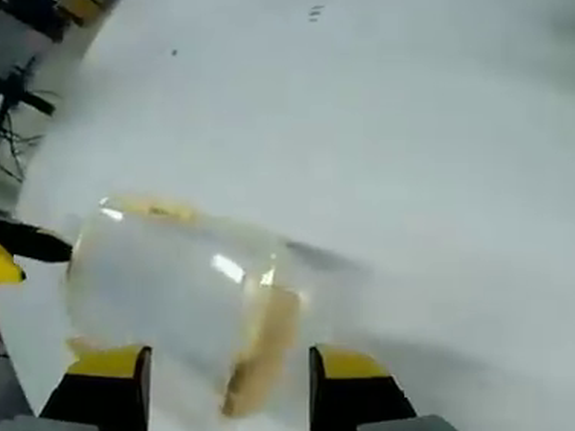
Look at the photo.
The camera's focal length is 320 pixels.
Prompt: Let me know the depth of point 476,157.
[A] 0.177 metres
[B] 0.278 metres
Response: [A] 0.177 metres

Prompt: Let me know the depth of point 211,201.
[A] 0.267 metres
[B] 0.420 metres
Response: [A] 0.267 metres

Prompt: Let me know the depth of point 157,124.
[A] 0.514 metres
[B] 0.348 metres
[C] 0.760 metres
[D] 1.122 metres
Response: [B] 0.348 metres

Prompt: Let me know the depth of point 356,84.
[A] 0.115 metres
[B] 0.235 metres
Response: [B] 0.235 metres

Prompt: Let me know the depth of point 438,270.
[A] 0.171 metres
[B] 0.094 metres
Response: [A] 0.171 metres

Prompt: Let me know the depth of point 267,40.
[A] 0.084 metres
[B] 0.159 metres
[C] 0.301 metres
Response: [C] 0.301 metres

Prompt: Compute the depth of point 75,183 in camera coordinates.
[A] 0.225 metres
[B] 0.121 metres
[C] 0.416 metres
[D] 0.066 metres
Response: [C] 0.416 metres

Prompt: Please estimate how far point 211,201 lies from point 356,84.
[A] 0.072 metres
[B] 0.033 metres
[C] 0.330 metres
[D] 0.154 metres
Response: [D] 0.154 metres

